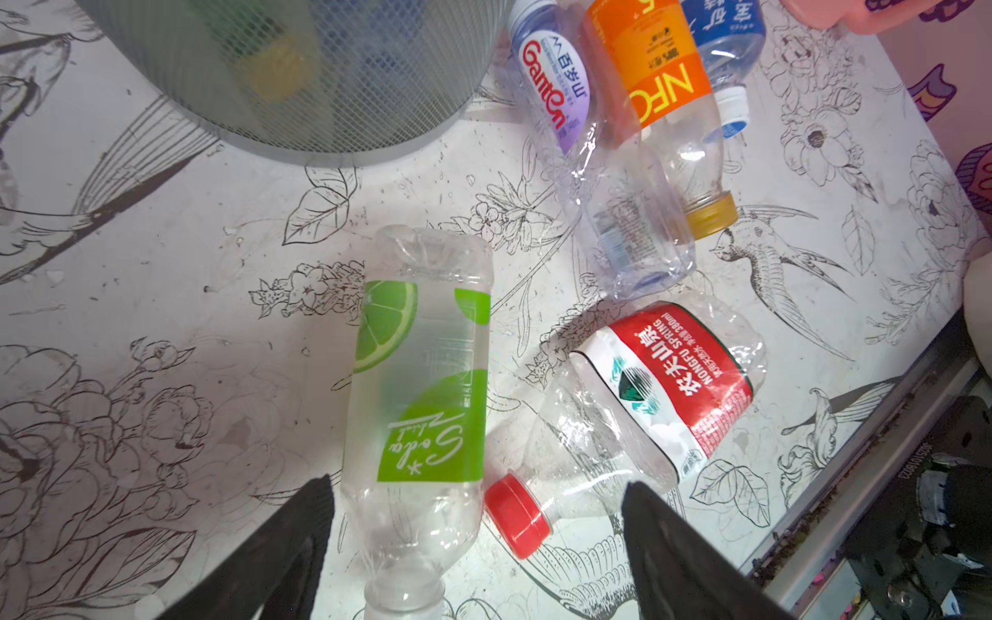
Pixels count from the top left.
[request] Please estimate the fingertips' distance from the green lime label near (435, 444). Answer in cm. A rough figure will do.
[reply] ~4 cm
